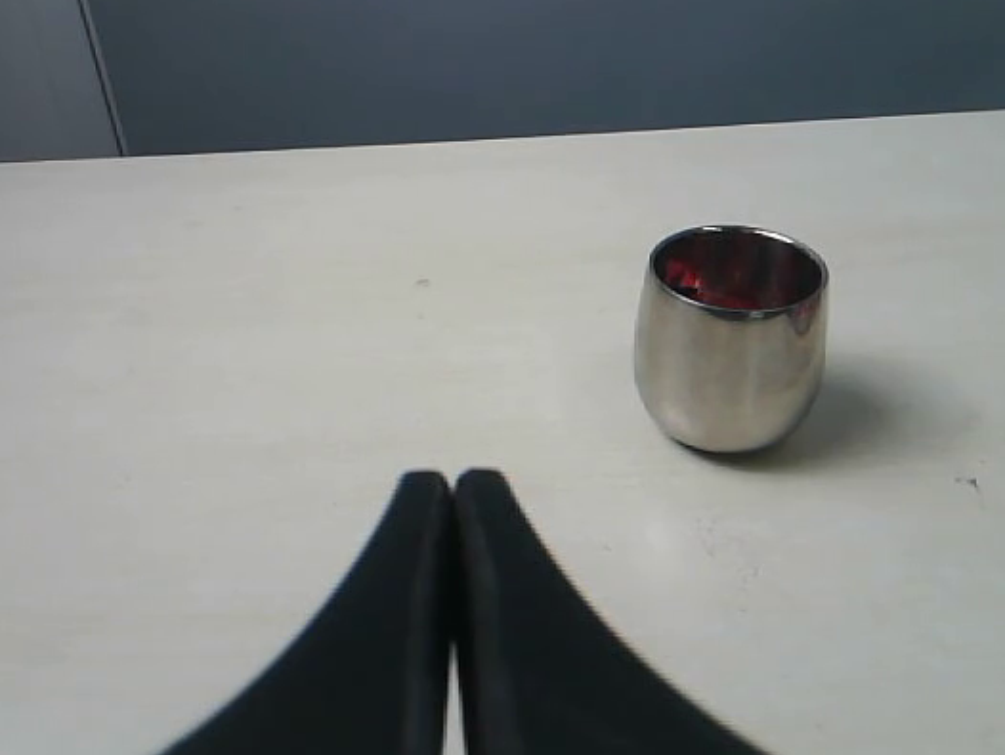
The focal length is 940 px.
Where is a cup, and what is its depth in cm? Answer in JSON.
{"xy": [730, 333], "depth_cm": 37.0}
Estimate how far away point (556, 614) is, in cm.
8.3
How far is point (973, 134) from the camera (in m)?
0.689
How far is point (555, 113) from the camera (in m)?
0.998
